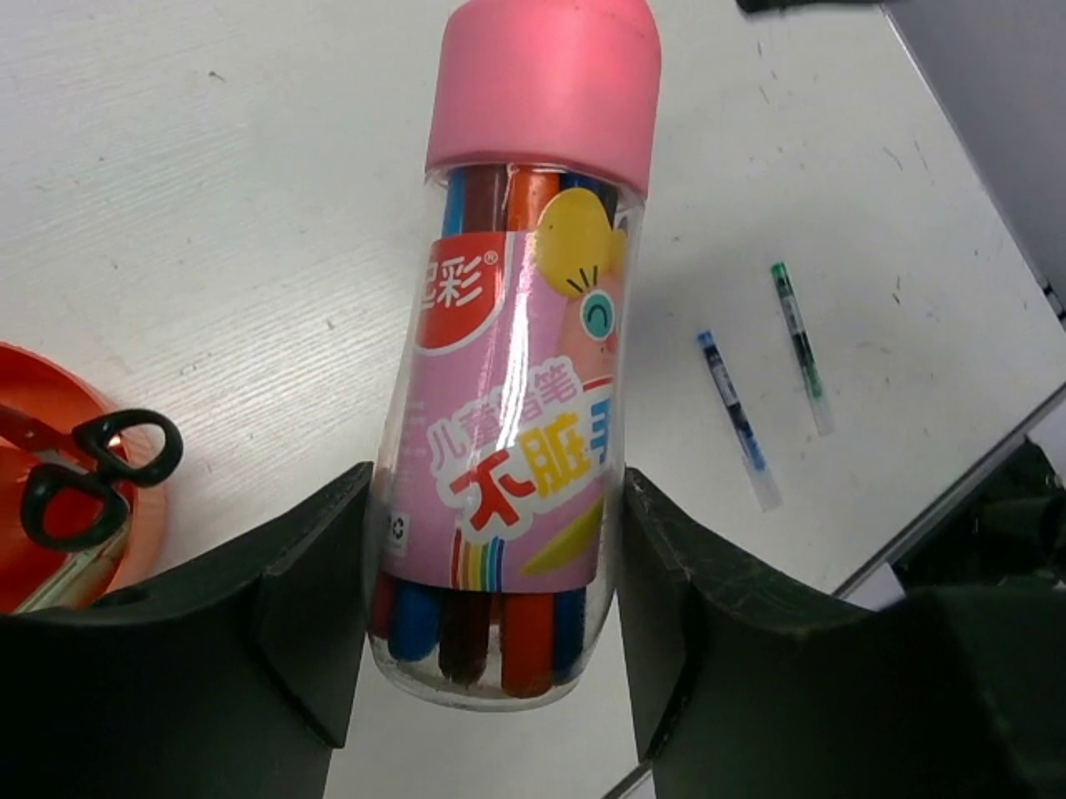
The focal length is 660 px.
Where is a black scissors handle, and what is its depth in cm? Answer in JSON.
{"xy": [94, 436], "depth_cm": 27.3}
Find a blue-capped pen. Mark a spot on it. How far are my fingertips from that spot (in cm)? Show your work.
Where the fingertips would meet: at (496, 479), depth ≈ 14.9 cm
Blue-capped pen: at (757, 465), depth ≈ 49.4 cm
Ahead = object depth - fingertip depth = 49.4 - 14.9 = 34.5 cm
Right of the fingertips ≈ 18.4 cm
Down from the fingertips ≈ 2.8 cm
Straight-line distance = √(ahead² + right² + down²) = √(34.5² + 18.4² + 2.8²) = 39.2 cm
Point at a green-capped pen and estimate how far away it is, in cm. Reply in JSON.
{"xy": [816, 392], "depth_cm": 52.4}
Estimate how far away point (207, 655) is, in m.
0.07
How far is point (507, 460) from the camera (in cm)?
10.6
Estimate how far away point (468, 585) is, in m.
0.10
